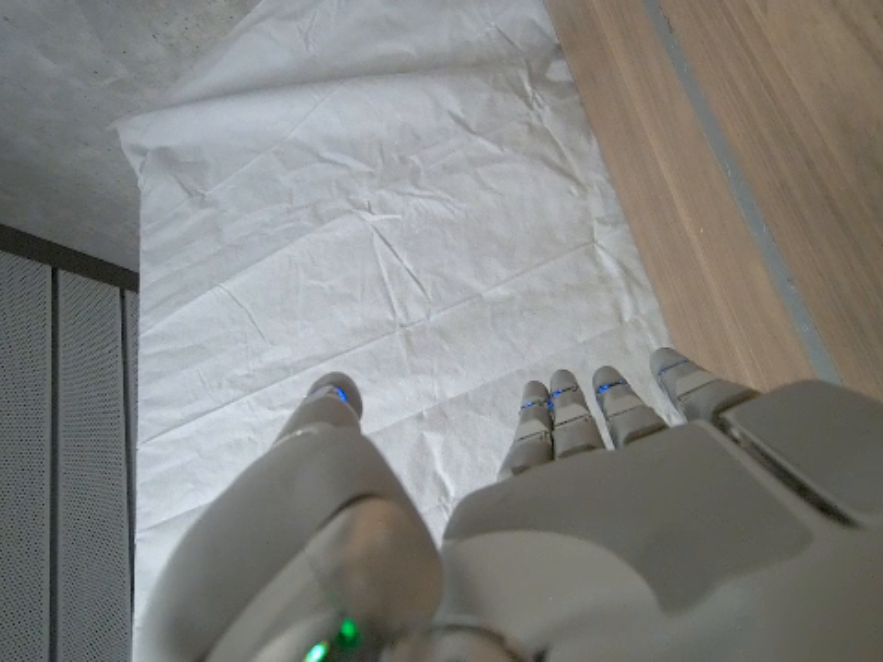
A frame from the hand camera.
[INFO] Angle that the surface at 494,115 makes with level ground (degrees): 86°
